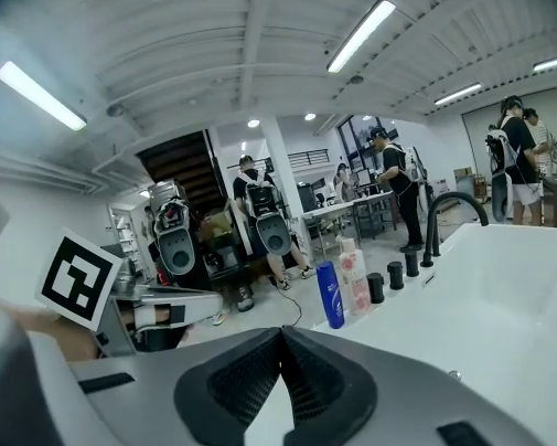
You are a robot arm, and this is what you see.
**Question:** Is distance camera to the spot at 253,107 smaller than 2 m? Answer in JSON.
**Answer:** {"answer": false}

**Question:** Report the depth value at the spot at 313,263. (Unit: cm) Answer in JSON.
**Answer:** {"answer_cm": 248.9}

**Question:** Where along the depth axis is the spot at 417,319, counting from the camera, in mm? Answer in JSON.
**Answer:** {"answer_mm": 292}

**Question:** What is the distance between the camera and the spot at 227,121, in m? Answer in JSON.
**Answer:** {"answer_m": 2.518}

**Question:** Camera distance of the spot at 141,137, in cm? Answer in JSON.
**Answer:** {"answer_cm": 207.1}

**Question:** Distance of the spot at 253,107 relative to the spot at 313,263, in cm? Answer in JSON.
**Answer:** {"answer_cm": 269.3}

